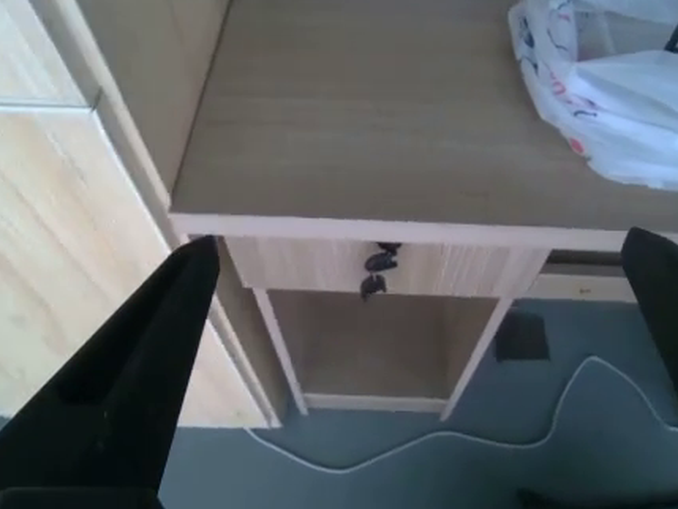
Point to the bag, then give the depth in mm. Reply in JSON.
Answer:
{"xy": [669, 81], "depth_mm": 373}

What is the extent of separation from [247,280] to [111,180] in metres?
0.185

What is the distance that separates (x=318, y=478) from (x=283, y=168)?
720 mm

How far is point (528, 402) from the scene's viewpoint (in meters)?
1.051

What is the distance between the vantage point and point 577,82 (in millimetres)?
418

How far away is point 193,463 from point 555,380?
0.744m

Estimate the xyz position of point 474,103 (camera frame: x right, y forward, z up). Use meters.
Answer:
(0.129, 0.488, 0.140)

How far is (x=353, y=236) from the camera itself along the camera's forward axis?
0.429m

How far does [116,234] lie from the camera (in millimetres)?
439

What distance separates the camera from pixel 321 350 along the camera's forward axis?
0.966 meters

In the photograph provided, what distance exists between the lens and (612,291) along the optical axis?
1.722ft

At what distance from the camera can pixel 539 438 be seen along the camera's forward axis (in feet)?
3.320

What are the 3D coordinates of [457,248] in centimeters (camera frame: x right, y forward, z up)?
(10.8, 46.7, 0.4)

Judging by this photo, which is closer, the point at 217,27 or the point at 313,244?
the point at 313,244

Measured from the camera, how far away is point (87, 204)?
0.408 metres

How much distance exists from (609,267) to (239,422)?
2.222 feet

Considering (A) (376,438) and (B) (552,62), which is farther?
(A) (376,438)
